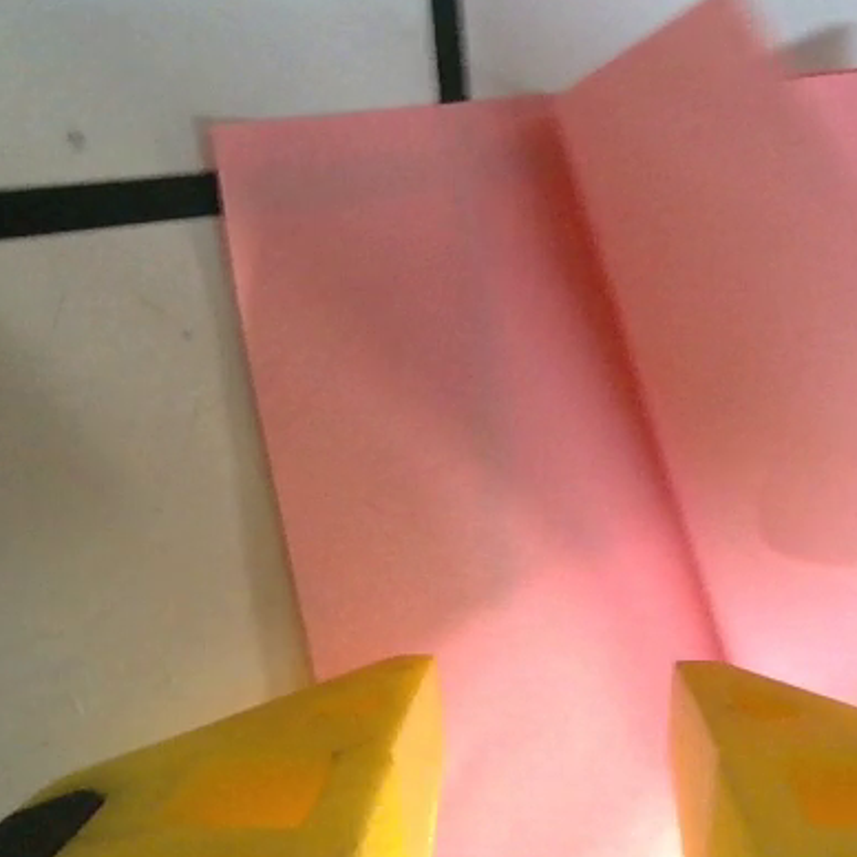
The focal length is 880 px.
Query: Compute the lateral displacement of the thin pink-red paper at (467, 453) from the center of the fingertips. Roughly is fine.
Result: My estimate is 0.01m left.
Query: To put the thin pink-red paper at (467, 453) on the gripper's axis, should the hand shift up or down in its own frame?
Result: The gripper should go up.
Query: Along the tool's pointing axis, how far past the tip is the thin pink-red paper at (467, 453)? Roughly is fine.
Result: 0.02m along the approach axis.
